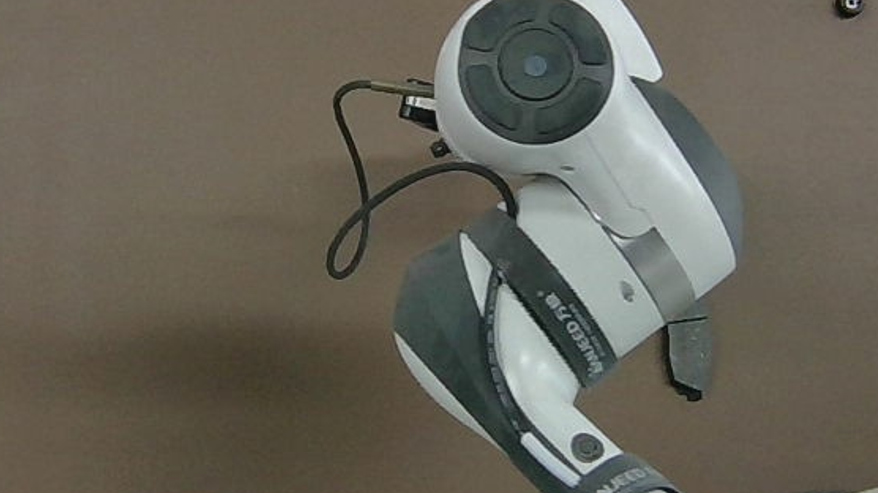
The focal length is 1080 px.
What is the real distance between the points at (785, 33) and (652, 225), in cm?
46.4
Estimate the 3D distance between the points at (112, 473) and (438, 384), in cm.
44.2
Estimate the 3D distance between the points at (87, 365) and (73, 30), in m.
0.275
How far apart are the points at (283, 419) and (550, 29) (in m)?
0.489
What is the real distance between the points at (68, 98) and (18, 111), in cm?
4.1
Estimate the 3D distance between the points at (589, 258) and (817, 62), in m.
0.479
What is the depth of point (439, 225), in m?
0.881
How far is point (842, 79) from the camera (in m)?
0.896
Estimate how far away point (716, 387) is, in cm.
86.0
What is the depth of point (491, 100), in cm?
47.6
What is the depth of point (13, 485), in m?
0.844
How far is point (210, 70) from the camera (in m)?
0.894
